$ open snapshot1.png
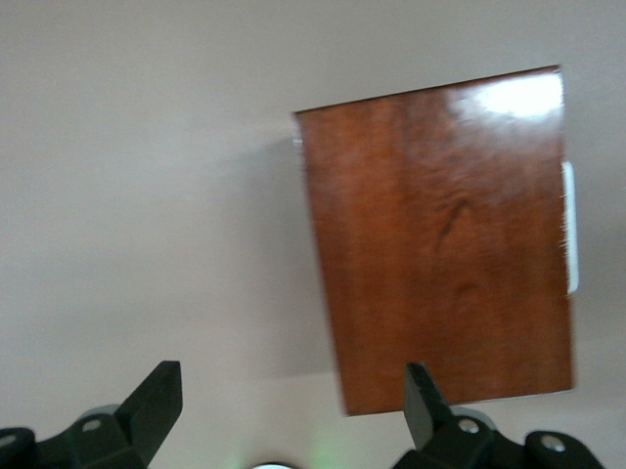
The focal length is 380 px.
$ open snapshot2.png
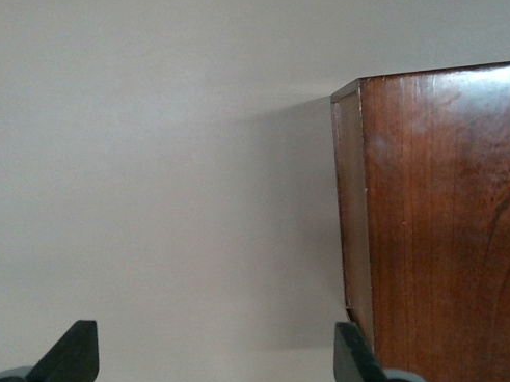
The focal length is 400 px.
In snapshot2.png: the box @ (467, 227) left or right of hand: right
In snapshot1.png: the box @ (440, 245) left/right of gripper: right
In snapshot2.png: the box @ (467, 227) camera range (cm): 41.0
